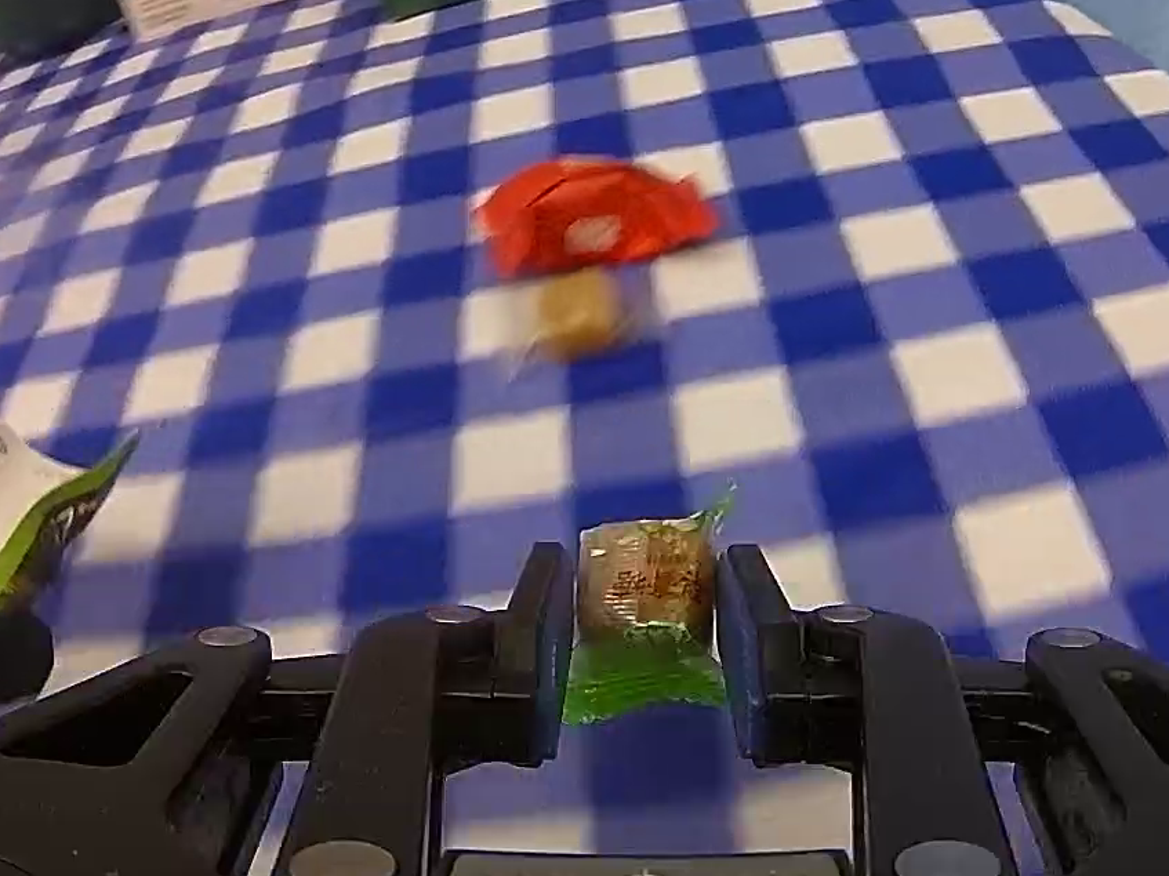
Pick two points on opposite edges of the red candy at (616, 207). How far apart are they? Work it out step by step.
Actual size ≈ 6.5 cm
Endpoints: (482, 227), (700, 195)
Size in the image = √((700 − 482)² + (227 − 195)²) = 220 px
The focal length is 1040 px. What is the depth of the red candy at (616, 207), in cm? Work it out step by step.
Depth = focal length × actual size ÷ size in the image = 1040 × 6.5 ÷ 220 = 30.7 cm
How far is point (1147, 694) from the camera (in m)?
0.078
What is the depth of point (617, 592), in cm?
13.4
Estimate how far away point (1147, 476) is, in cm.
21.0
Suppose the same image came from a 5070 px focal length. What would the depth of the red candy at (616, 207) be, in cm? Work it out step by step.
Depth = focal length × actual size ÷ size in the image = 5070 × 6.5 ÷ 220 = 149.8 cm
